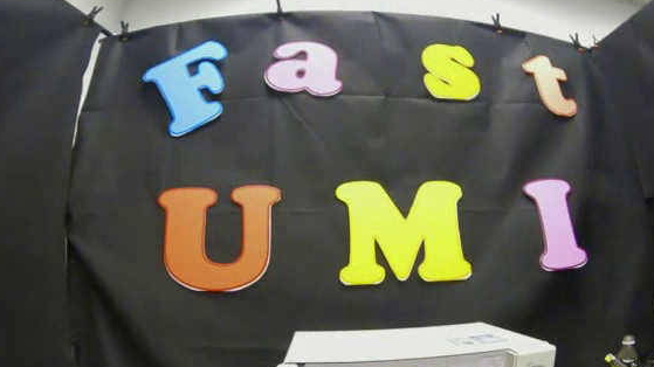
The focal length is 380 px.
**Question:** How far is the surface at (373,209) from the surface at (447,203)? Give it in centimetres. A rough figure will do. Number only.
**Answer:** 20

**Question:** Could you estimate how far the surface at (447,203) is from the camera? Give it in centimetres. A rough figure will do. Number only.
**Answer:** 94

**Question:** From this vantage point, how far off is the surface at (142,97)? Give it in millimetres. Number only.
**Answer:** 979

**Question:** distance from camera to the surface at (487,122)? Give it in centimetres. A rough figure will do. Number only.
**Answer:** 103

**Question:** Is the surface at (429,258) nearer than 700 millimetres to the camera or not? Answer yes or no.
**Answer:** No

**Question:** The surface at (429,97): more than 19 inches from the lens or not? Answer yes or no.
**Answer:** Yes

